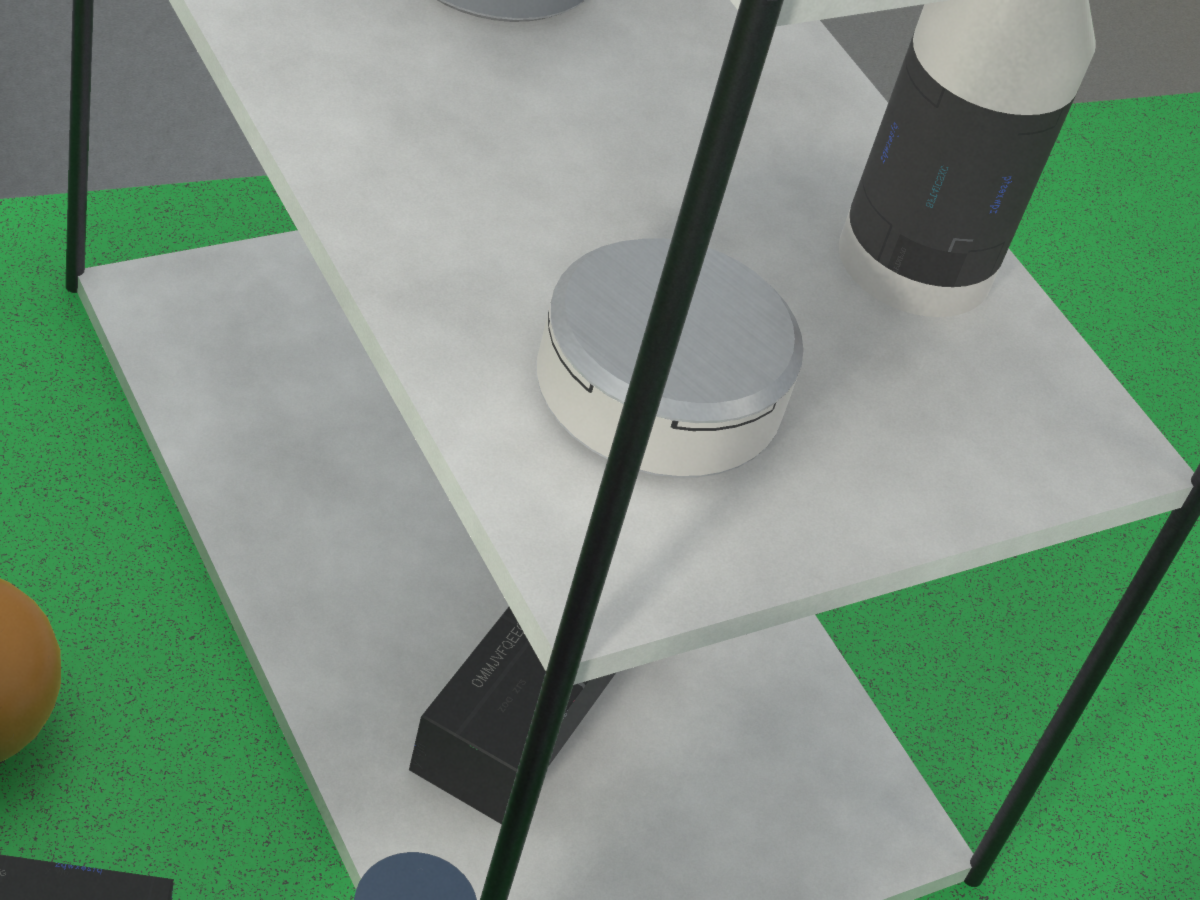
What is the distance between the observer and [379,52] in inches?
33.07

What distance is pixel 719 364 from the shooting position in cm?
70.6

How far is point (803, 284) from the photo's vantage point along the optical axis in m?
0.796

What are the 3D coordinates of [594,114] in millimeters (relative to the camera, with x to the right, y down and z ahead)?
(-2, -128, 840)

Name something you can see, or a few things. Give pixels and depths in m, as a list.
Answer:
- can (709, 370): 0.704 m

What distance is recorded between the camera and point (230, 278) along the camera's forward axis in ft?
3.592

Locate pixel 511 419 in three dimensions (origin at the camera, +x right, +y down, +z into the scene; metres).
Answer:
(-0.029, -0.010, 0.721)

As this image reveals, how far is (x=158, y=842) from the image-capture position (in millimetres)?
883

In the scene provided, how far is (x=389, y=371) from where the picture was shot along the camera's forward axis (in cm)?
73.0

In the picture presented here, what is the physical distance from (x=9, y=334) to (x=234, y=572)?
186mm

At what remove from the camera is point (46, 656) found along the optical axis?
0.865 metres

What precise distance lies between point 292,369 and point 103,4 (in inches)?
63.24

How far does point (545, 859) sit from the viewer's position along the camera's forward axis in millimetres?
900

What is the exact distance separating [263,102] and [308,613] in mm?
253

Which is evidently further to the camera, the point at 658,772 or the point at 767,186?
the point at 658,772

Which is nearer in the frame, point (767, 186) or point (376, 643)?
point (767, 186)

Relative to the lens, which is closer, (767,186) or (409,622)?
(767,186)

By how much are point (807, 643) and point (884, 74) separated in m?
1.842
